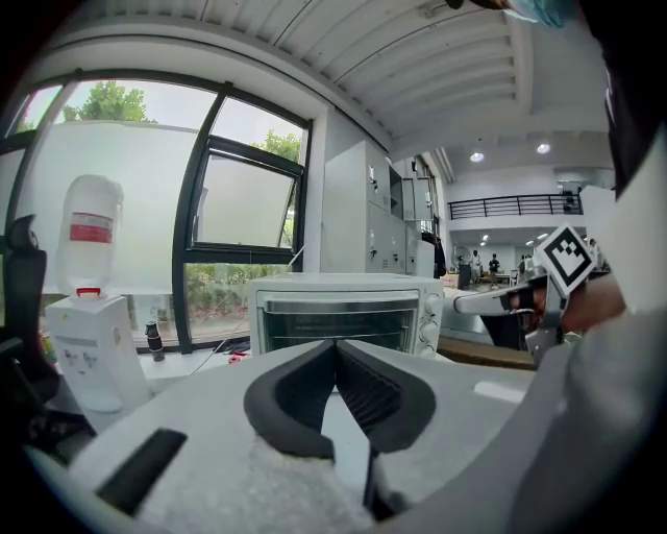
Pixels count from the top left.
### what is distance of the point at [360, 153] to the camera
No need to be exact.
Roughly 0.93 metres from the viewpoint.

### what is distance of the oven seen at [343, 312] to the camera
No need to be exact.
Roughly 0.25 metres from the viewpoint.

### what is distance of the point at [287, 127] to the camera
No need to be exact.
Roughly 1.32 metres from the viewpoint.

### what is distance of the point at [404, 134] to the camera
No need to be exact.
Roughly 1.91 metres from the viewpoint.

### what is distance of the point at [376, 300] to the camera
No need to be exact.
Roughly 0.26 metres from the viewpoint.

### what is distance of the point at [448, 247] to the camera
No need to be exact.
Roughly 5.48 metres from the viewpoint.

